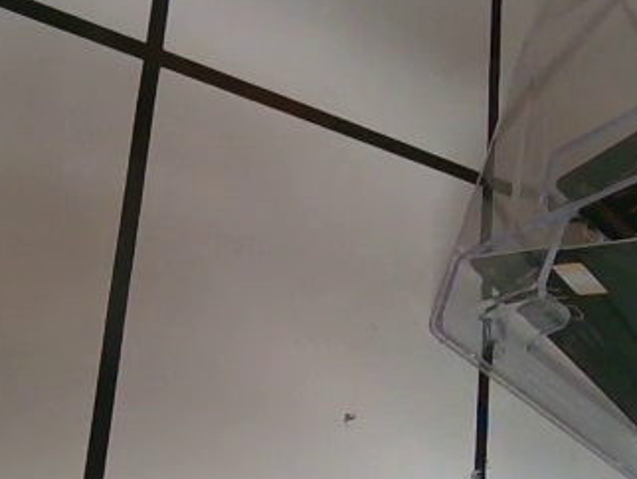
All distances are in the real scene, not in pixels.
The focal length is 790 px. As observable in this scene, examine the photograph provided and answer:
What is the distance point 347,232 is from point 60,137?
0.070m

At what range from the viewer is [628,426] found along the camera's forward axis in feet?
0.710

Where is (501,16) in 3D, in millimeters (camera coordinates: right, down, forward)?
(51, -62, 238)

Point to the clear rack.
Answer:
(521, 204)

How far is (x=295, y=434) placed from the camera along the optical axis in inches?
6.58

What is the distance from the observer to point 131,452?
0.144 m

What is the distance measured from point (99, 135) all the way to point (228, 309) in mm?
44

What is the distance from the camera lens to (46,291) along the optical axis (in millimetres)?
142

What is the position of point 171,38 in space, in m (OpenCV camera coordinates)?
(-0.032, -0.043, 0.171)

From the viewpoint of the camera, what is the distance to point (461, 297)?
0.204 metres

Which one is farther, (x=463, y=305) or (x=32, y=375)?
(x=463, y=305)

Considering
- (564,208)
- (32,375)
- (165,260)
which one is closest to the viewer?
(32,375)

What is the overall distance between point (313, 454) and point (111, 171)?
0.074 m

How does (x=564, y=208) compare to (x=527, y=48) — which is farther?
(x=527, y=48)

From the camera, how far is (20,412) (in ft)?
0.439

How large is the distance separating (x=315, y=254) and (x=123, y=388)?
0.184 ft

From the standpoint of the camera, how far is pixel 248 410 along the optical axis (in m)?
0.161

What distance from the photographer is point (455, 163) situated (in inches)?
8.43
